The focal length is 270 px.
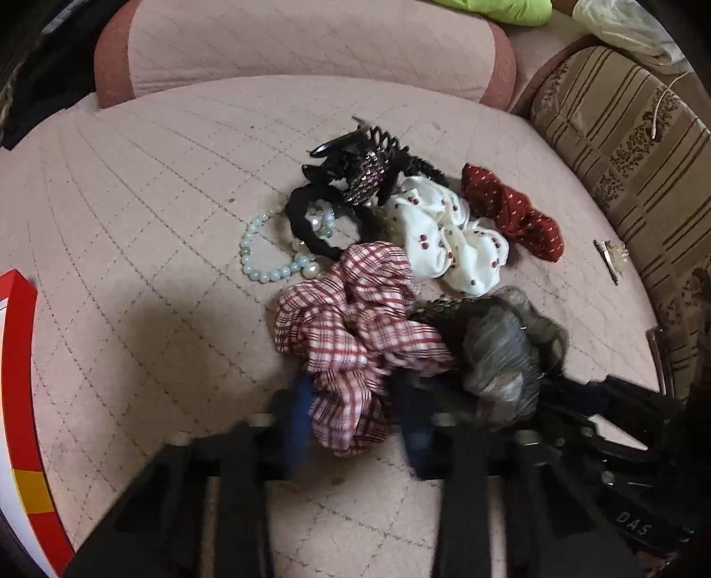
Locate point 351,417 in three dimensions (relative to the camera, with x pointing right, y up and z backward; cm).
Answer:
(-0.1, -4.5, -9.6)

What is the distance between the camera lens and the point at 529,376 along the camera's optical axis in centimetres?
9.7

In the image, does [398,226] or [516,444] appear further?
[398,226]

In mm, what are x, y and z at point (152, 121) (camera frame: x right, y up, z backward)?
(-212, 186, -183)

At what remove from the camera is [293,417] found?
0.083m

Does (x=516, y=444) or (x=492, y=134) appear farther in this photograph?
(x=492, y=134)

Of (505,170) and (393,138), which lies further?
(505,170)

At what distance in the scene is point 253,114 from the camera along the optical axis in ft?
0.673

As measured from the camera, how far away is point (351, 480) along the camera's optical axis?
0.105 metres

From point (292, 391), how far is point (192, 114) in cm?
27.8

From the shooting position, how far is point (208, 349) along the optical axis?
0.117 metres

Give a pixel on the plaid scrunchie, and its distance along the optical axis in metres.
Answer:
(351, 329), 0.114 metres

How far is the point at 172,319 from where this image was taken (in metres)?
0.118

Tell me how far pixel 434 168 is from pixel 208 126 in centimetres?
20.7

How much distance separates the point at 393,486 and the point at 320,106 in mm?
317

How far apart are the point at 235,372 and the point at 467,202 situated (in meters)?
0.183

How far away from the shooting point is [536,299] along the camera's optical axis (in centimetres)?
17.9

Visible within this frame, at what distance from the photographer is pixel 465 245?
0.147 meters
